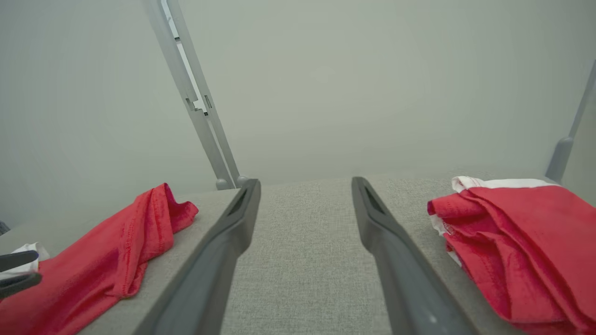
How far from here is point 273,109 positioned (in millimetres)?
638

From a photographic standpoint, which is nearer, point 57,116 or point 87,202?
point 57,116

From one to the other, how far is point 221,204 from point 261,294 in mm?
199

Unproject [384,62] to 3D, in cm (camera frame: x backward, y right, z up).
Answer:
(-55.8, 21.2, 25.1)

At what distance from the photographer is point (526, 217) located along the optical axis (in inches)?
7.00

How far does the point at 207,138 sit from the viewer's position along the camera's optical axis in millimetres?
700

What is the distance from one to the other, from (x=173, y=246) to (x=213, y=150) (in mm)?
452

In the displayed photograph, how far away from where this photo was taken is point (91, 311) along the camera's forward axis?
231 millimetres

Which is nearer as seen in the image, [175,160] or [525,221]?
[525,221]

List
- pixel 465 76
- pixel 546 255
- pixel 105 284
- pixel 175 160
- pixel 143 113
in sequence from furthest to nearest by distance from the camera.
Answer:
pixel 175 160
pixel 143 113
pixel 465 76
pixel 105 284
pixel 546 255

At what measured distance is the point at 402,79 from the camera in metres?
0.571

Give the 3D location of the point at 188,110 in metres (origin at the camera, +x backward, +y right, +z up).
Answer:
(-0.657, -0.312, 0.157)

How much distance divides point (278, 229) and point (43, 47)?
0.846m

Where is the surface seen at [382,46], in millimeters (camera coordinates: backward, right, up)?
(-542, 201, 283)

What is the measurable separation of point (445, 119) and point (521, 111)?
0.192 metres

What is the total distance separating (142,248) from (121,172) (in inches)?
25.29

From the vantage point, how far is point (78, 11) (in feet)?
1.804

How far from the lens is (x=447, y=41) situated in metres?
0.523

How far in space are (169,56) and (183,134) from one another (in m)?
0.218

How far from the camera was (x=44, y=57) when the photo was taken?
1.984ft

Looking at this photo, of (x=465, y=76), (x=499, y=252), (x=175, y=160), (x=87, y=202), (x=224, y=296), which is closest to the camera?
(x=224, y=296)

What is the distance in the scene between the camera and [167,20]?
1.827 feet

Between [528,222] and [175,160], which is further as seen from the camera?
[175,160]
